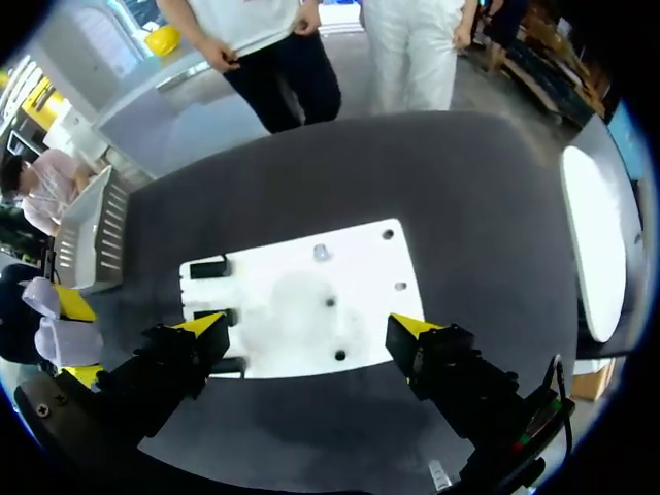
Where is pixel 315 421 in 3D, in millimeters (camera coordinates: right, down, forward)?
(-3, 217, 197)

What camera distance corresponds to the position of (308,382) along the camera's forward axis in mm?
214

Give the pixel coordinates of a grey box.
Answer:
(91, 230)

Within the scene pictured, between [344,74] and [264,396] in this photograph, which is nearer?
[264,396]

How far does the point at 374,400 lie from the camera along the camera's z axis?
0.648 feet

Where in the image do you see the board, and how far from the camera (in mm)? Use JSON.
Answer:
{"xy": [300, 299], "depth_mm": 237}

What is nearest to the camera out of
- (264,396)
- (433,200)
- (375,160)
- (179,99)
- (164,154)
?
(264,396)

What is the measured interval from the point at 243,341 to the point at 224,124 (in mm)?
1472

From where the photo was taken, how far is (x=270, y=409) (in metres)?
0.21

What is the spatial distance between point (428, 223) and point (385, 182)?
0.08 meters

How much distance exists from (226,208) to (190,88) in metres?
2.30

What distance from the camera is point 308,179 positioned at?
28.5 centimetres

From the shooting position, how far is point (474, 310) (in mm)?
209

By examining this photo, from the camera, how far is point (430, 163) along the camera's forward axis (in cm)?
27.1

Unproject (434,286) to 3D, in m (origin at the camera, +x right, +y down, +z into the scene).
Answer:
(0.137, 0.053, 0.227)

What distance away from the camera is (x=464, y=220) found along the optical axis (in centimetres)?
24.2

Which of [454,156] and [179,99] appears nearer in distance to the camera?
[454,156]

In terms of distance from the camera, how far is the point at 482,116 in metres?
0.29

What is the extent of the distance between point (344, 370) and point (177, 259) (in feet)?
0.90
